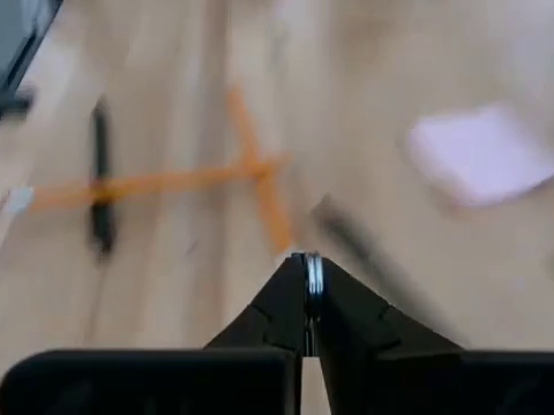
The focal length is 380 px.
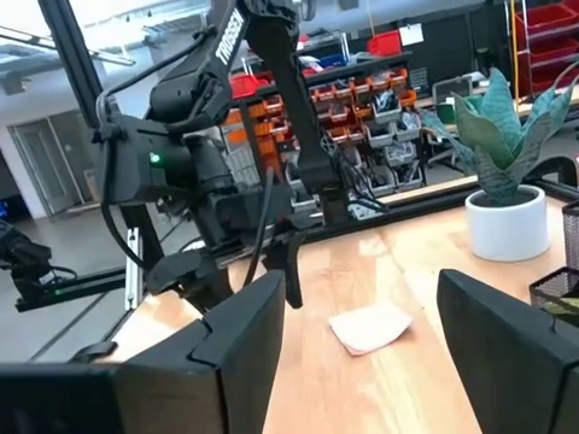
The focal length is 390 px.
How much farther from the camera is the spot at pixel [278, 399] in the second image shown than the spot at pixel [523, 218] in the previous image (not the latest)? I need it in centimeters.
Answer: 12.8
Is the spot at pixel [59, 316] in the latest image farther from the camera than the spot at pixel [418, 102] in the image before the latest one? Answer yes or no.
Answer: Yes
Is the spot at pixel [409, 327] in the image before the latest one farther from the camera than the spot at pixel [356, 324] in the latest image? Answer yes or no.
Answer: No
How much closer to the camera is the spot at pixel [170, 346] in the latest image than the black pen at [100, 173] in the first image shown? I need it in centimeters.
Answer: 18.9
